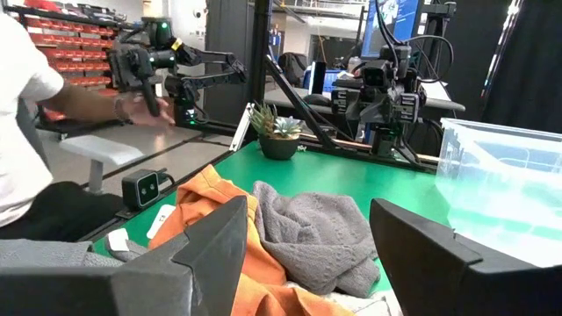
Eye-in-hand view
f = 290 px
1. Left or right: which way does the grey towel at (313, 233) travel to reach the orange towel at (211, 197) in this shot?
left
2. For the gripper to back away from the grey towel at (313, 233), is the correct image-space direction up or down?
up
